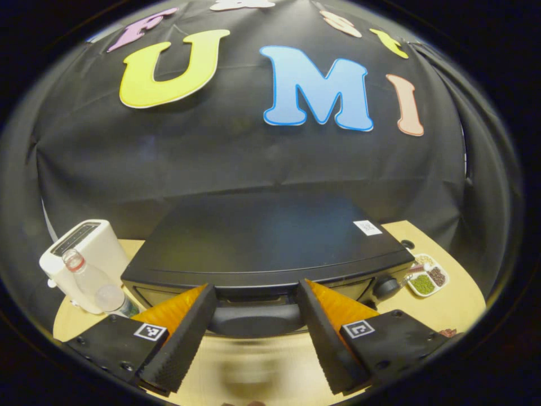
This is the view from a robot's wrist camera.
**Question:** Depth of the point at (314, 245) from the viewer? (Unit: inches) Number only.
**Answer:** 7.7

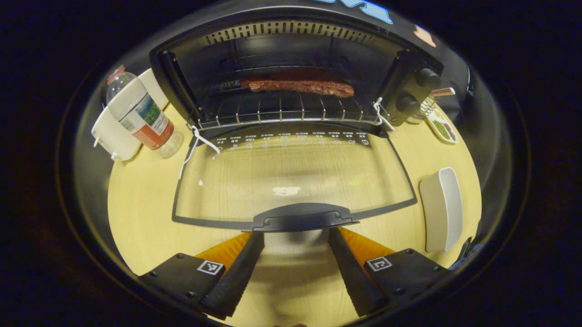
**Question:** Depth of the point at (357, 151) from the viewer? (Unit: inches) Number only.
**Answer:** 7.6

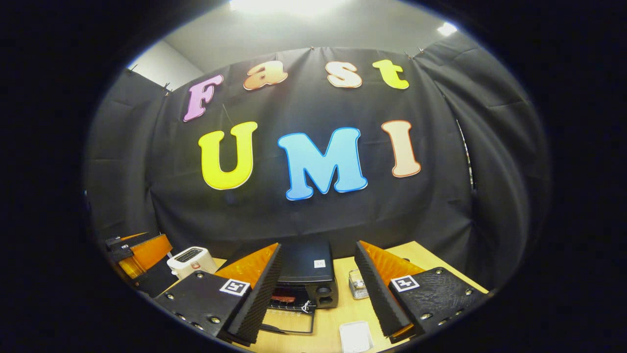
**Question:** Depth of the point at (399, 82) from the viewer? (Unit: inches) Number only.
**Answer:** 22.4

